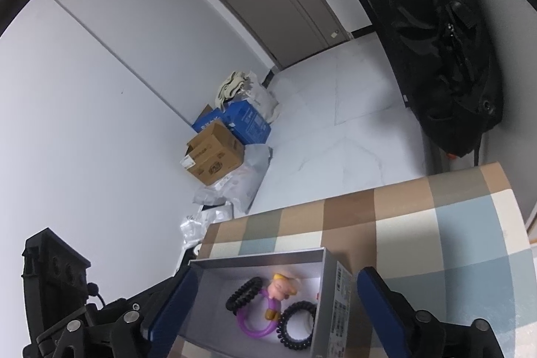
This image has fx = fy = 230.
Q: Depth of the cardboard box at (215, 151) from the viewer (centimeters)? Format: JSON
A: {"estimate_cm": 104}
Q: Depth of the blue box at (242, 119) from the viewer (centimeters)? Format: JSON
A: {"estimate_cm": 121}
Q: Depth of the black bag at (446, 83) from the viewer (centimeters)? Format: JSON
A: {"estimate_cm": 22}
